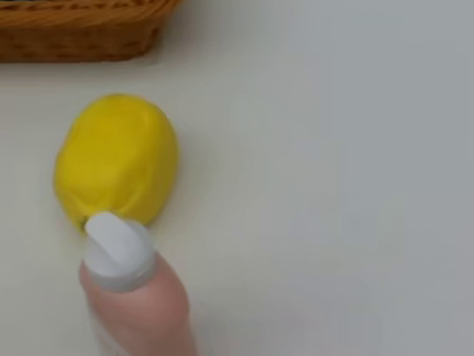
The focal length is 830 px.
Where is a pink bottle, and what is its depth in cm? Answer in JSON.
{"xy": [137, 295], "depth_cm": 33.1}
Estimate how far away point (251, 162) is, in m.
0.502
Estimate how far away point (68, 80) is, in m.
0.552
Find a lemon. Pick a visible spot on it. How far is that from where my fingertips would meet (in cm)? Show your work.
Where the fingertips would meet: at (252, 326), depth: about 12.0 cm
Lemon: at (116, 166), depth: about 43.5 cm
Ahead = object depth - fingertip depth = 43.5 - 12.0 = 31.5 cm
Right of the fingertips: about -6.5 cm
Down from the fingertips: about -0.5 cm
Distance = sqrt(ahead^2 + right^2 + down^2) = sqrt(31.5^2 + (-6.5)^2 + (-0.5)^2) = 32.2 cm
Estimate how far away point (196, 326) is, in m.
0.431
